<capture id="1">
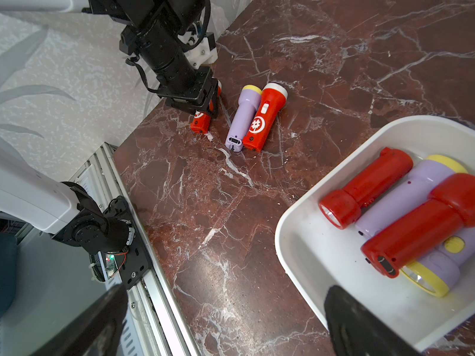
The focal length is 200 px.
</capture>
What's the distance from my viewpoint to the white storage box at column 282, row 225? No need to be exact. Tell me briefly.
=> Roughly 265 mm from the viewpoint.
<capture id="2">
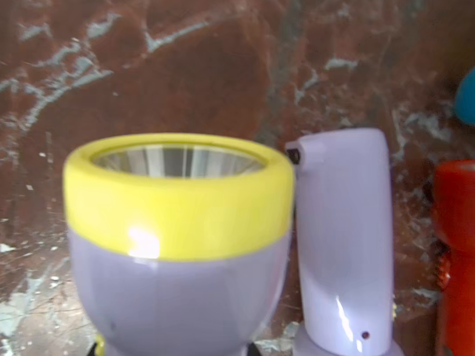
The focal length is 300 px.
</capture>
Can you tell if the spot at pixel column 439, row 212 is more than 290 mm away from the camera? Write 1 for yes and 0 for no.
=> 0
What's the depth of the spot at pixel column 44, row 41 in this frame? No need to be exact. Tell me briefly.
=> 135 mm from the camera.
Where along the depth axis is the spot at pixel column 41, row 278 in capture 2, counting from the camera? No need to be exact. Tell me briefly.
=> Estimated at 148 mm.
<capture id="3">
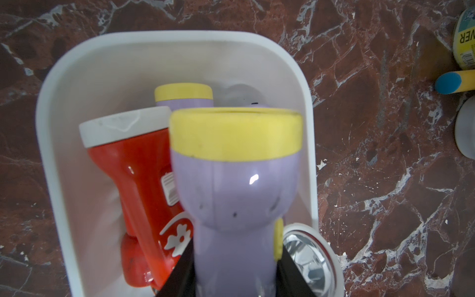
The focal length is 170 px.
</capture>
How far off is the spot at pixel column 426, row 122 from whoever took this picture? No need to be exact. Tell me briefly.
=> 230 mm, roughly.
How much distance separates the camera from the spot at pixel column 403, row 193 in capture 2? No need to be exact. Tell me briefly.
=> Its depth is about 172 mm.
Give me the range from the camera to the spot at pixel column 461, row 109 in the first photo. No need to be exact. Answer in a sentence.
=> The camera is 300 mm from the spot at pixel column 461, row 109 in the first photo.
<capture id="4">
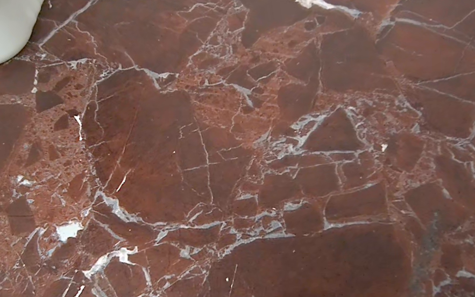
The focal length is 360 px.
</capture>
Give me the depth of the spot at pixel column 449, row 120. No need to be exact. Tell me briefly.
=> Maybe 286 mm.
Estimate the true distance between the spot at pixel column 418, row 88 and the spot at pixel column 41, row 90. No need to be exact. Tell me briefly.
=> My estimate is 342 mm.
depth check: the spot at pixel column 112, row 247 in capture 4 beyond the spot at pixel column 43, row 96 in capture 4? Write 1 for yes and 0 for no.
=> 0
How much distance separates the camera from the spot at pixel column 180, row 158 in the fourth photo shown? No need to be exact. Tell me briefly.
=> Roughly 300 mm.
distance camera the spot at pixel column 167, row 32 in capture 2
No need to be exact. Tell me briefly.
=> 145 mm or so.
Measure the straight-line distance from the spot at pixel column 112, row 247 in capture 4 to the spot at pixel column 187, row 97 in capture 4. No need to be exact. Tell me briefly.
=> I get 135 mm.
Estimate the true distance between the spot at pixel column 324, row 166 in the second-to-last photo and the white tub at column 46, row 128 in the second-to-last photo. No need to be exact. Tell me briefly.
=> Around 240 mm.
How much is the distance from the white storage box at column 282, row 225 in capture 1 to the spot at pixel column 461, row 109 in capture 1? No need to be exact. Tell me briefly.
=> Somewhere around 293 mm.
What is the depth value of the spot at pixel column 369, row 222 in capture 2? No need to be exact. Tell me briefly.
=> Roughly 135 mm from the viewpoint.
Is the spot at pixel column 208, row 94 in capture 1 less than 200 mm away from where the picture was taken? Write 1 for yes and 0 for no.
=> 0
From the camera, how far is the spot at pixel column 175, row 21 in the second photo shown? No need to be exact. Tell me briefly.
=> It's roughly 145 mm from the lens.
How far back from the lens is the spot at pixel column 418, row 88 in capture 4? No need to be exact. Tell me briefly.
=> It's 302 mm away.
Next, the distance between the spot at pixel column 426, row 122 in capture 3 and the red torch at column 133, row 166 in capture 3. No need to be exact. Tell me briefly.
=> Somewhere around 350 mm.
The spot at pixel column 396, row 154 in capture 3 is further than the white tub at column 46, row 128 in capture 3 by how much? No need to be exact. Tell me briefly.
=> 136 mm behind.
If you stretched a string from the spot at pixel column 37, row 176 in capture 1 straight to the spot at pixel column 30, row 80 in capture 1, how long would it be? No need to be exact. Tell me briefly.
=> I get 330 mm.
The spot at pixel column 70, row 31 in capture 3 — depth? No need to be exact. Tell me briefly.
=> Approximately 139 mm.
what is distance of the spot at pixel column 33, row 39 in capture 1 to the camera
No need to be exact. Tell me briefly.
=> I'd estimate 397 mm.
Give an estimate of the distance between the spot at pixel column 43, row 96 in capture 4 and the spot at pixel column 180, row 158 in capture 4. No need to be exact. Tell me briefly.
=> I get 157 mm.
